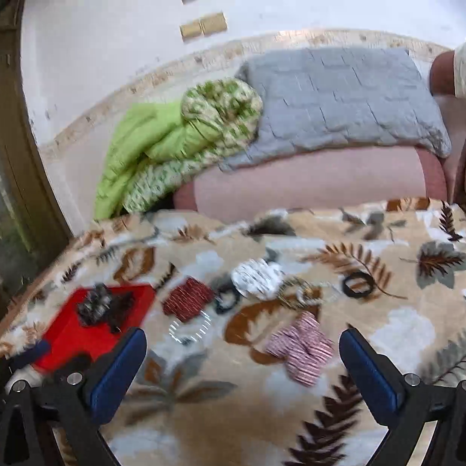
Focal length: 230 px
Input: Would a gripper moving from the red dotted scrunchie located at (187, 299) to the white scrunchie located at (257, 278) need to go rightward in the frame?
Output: Yes
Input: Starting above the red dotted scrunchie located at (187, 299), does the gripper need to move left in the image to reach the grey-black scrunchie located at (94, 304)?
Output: Yes
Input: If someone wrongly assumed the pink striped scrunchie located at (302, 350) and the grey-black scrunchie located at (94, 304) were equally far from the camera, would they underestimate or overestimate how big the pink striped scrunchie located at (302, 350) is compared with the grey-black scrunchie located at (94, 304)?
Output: Overestimate
